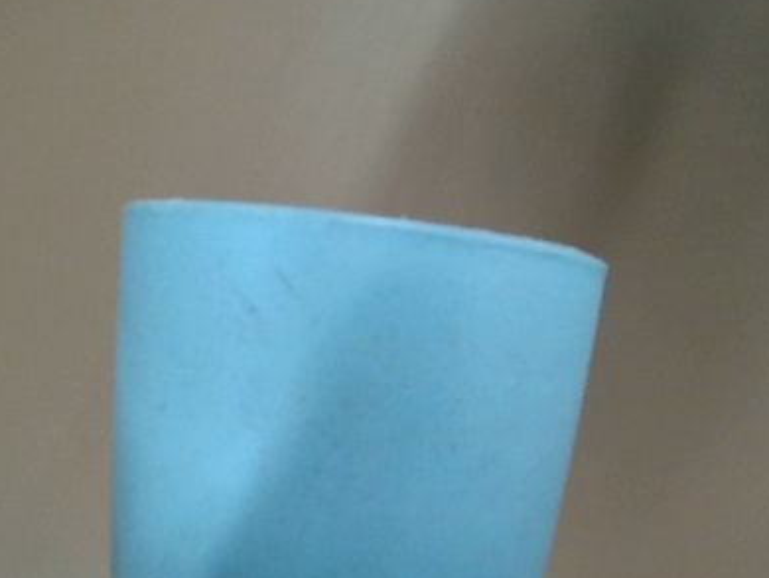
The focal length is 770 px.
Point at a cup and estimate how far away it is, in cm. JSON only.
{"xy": [349, 389], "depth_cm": 10.6}
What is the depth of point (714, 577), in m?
0.52
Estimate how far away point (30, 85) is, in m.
0.49
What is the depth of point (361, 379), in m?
0.10
